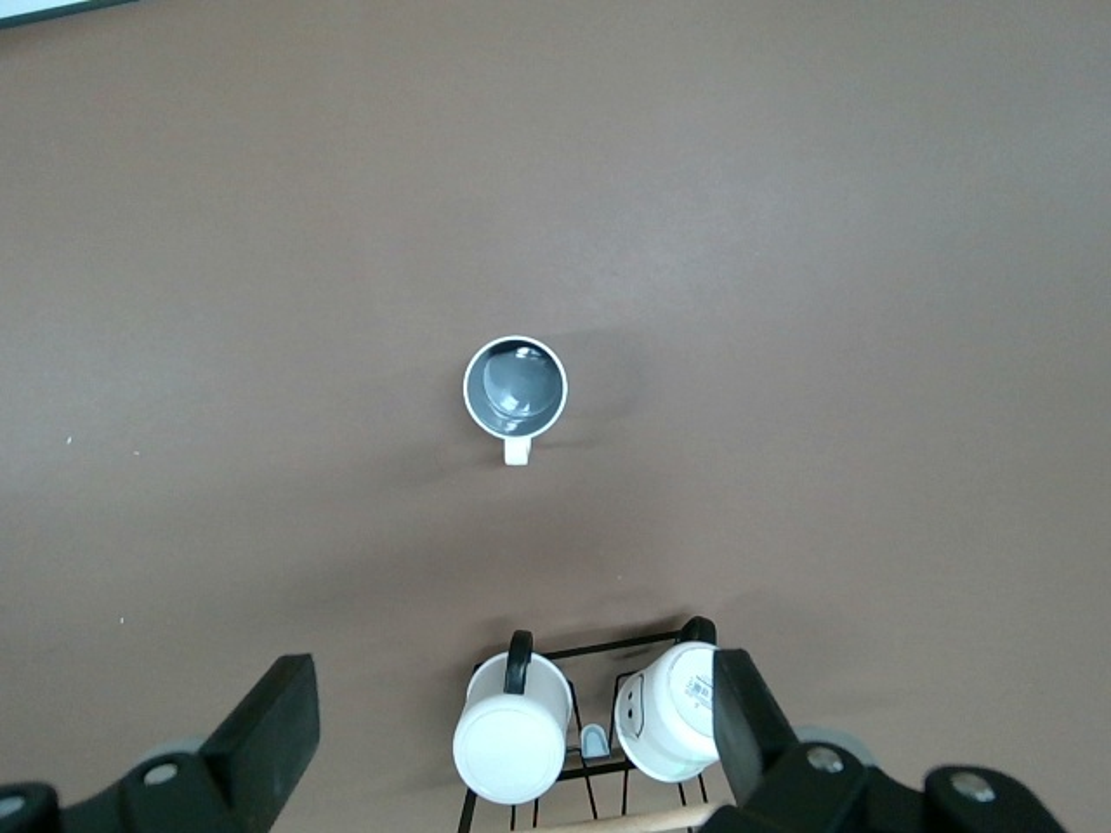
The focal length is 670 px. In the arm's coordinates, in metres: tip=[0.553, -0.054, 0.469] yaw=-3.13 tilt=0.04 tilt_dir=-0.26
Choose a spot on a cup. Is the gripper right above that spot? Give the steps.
Cup: pixel (511, 733)
Where the gripper would land: (561, 430)
Gap right in the picture ≈ -0.038 m
Gap up in the picture ≈ -0.213 m
Picture right, in the arm's axes = (cos(yaw), sin(yaw)) = (cos(-3.13), sin(-3.13)) = (-1.000, -0.012)
Picture up, in the arm's axes = (-sin(yaw), cos(yaw)) = (0.012, -1.000)
Move = gap right · picture right + gap up · picture up = -0.038 · (-1.000, -0.012) + (-0.213) · (0.012, -1.000) = (0.035, 0.213) m
Goal = tip + move = (0.553, -0.054) + (0.035, 0.213) = (0.588, 0.159) m
Length of the move = √(0.035² + 0.213²) = 0.216 m
Lined up (within 0.02 m)? 0.216 ≥ 0.02, so no
